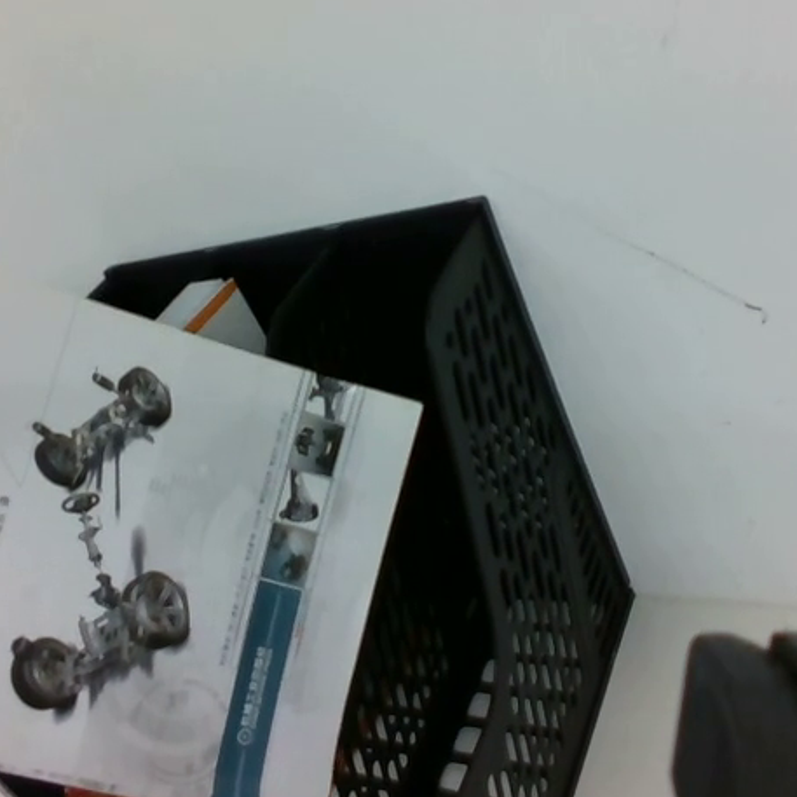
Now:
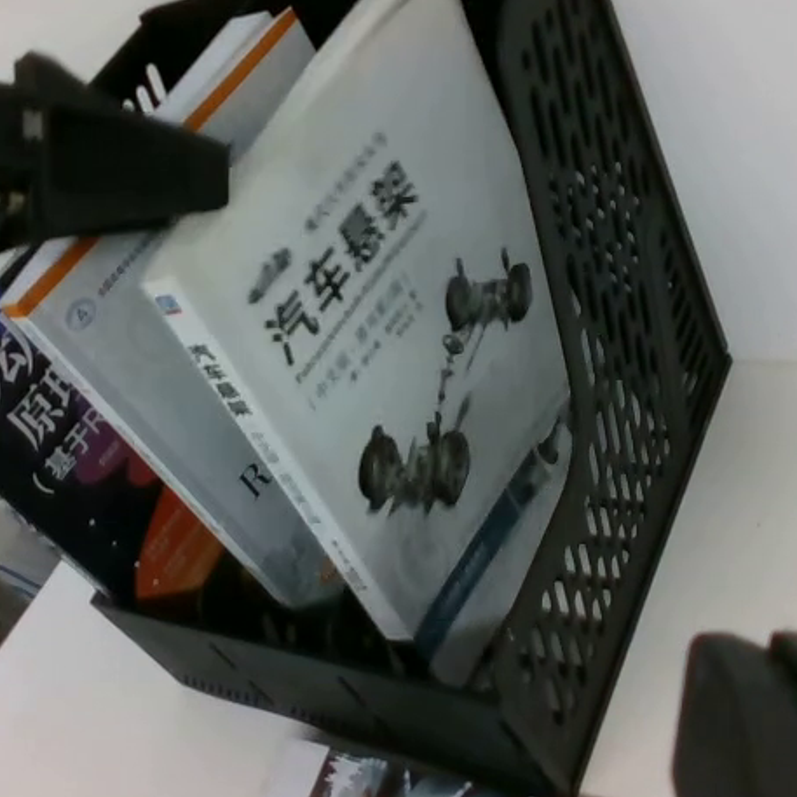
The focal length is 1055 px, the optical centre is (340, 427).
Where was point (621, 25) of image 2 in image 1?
[528, 307]
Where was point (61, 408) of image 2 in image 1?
hidden
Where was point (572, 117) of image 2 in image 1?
[488, 386]
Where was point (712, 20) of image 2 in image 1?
[604, 308]
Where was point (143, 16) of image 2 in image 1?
[107, 272]
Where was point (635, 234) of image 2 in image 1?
[544, 480]
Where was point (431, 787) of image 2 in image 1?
out of view
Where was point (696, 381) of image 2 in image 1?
[603, 612]
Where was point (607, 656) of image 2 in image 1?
out of view
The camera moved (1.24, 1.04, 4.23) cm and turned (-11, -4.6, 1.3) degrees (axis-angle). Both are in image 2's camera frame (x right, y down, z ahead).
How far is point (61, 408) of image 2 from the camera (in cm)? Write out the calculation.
Same point in image 1: hidden, so can't triangulate
Depth ≈ 50.9 cm
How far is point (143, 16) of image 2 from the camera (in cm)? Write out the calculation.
Same point in image 1: (107, 272)
Lens distortion: small
With the camera's turn undone = (107, 272) rotated by (11, 4.6, -1.3) degrees = (180, 65)
Shift in y = 65 - 16 = 49 px
Pixels from centre = 65 - 427 = -362 px
Depth = (focal length · move down - pixels from centre · move ahead) / shift = (1055 · 1.04 - (-362) · 4.23) / 49 = (1097.2 - (-1531.26)) / 49 = 2628.46 / 49 = 53.6 cm
